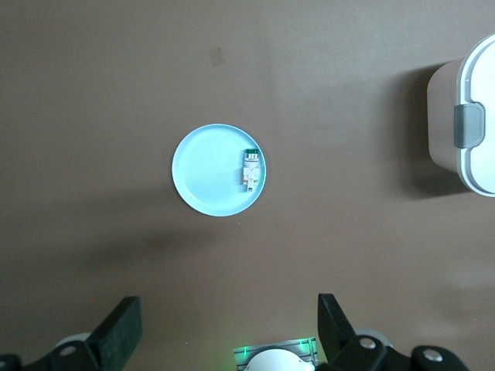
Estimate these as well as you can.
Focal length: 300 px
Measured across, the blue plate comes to 18.5 cm.
